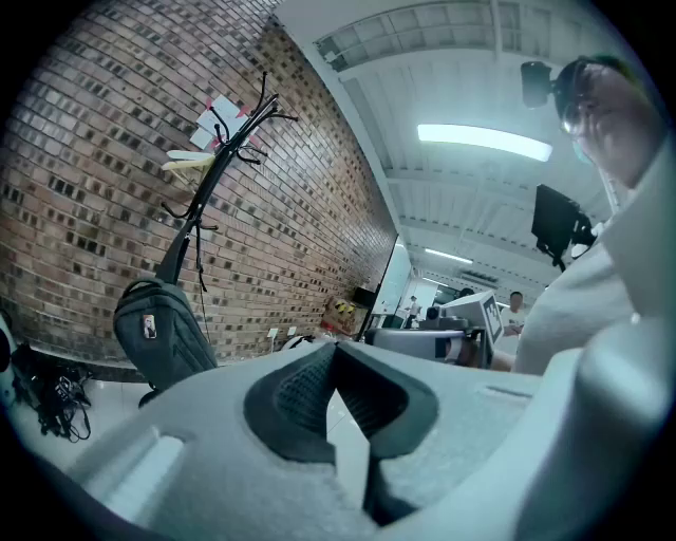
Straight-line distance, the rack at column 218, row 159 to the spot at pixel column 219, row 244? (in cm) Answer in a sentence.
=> The distance of the rack at column 218, row 159 from the spot at pixel column 219, row 244 is about 46.1 centimetres.
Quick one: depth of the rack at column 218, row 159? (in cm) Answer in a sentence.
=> The rack at column 218, row 159 lies at roughly 45.7 centimetres from the camera.
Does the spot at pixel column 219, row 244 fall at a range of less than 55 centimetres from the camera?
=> No.
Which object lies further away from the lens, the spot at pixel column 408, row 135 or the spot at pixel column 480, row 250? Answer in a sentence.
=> Of the two, the spot at pixel column 408, row 135 and the spot at pixel column 480, row 250, the farther is the spot at pixel column 480, row 250.
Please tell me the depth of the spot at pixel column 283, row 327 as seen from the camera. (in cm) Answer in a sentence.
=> The range from the camera to the spot at pixel column 283, row 327 is 134.1 centimetres.
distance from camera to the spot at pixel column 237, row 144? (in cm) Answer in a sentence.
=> Relative to the camera, the spot at pixel column 237, row 144 sits at a depth of 47.4 centimetres.
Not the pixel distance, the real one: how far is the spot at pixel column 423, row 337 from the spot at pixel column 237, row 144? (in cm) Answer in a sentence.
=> The spot at pixel column 423, row 337 and the spot at pixel column 237, row 144 are 81.1 centimetres apart.
